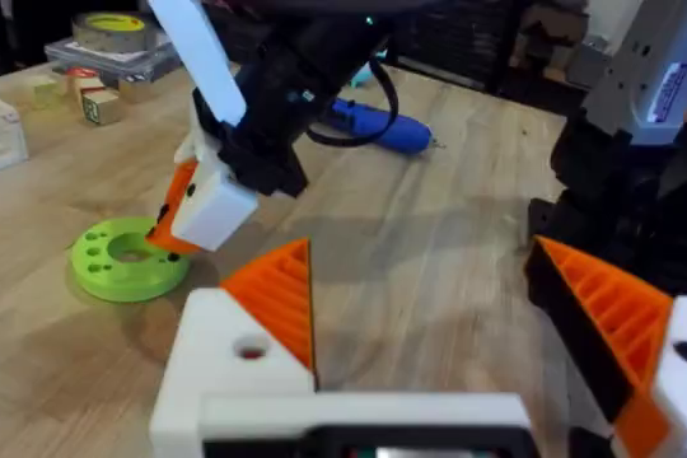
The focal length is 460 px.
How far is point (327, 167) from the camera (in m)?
0.569
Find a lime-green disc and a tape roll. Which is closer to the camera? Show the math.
Lime-green disc: at (126, 271), depth ≈ 35.1 cm
Tape roll: at (108, 32), depth ≈ 64.1 cm
Depths: 35.1 < 64.1
Closer: lime-green disc
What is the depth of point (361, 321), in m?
0.377
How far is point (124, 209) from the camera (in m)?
0.439
